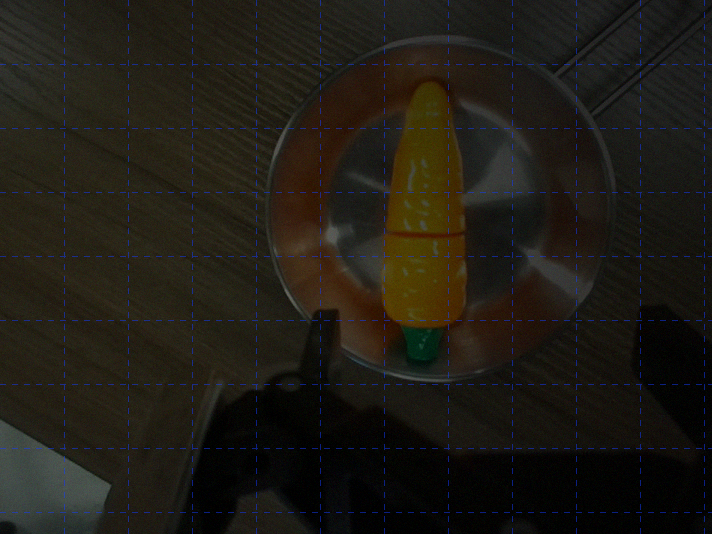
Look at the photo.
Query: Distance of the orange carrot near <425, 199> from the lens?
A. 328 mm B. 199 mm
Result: B.
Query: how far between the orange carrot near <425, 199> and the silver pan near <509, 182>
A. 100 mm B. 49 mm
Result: B.
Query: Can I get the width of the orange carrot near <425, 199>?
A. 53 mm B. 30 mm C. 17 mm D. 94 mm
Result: B.
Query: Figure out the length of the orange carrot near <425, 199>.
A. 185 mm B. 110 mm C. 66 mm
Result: B.
